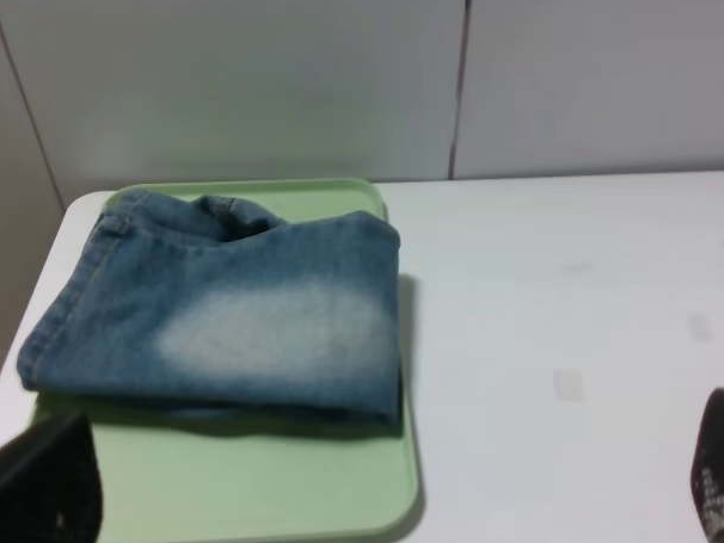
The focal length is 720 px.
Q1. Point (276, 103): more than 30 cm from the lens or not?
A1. yes

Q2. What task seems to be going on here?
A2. Folding a garment

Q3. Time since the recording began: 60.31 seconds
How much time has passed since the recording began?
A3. 60.31 seconds have passed since the recording began.

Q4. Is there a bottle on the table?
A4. No, there isn't.

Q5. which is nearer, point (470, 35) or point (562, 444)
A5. point (562, 444)

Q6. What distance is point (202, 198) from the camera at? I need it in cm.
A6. 60.2

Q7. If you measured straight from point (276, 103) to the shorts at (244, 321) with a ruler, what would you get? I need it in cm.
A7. 24.6

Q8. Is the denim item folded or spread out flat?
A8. Folded

